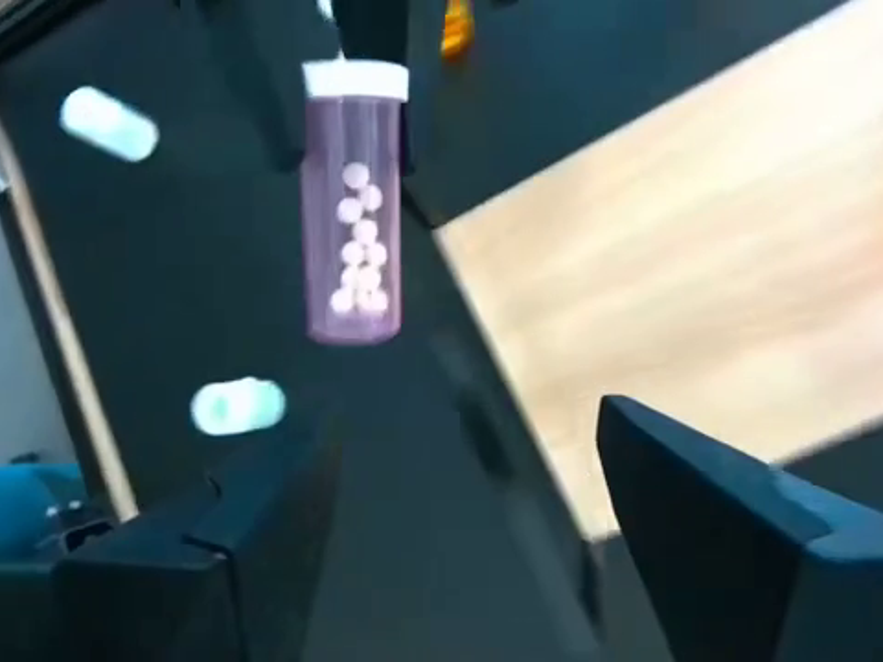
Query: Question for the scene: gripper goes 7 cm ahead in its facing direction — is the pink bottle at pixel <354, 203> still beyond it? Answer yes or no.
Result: no
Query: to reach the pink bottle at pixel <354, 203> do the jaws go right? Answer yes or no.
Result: no
